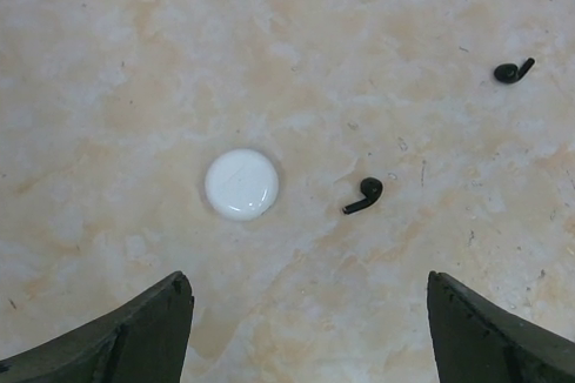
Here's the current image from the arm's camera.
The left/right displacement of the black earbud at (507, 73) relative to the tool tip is 5.6 in right.
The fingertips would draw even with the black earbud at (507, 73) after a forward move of 8.7 in.
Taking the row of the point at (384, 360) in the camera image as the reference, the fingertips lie above it.
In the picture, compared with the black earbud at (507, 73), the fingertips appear lower.
